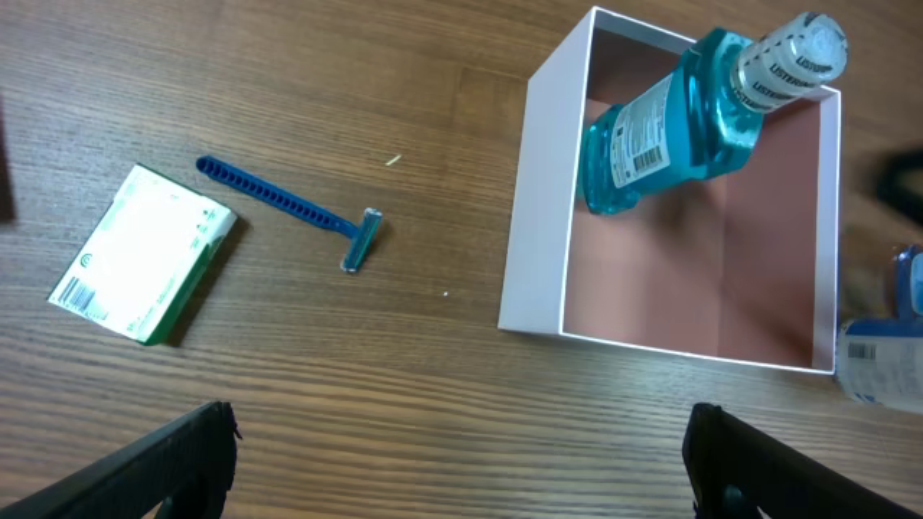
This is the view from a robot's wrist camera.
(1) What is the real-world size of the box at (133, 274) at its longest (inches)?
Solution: Roughly 3.3 inches at its longest.
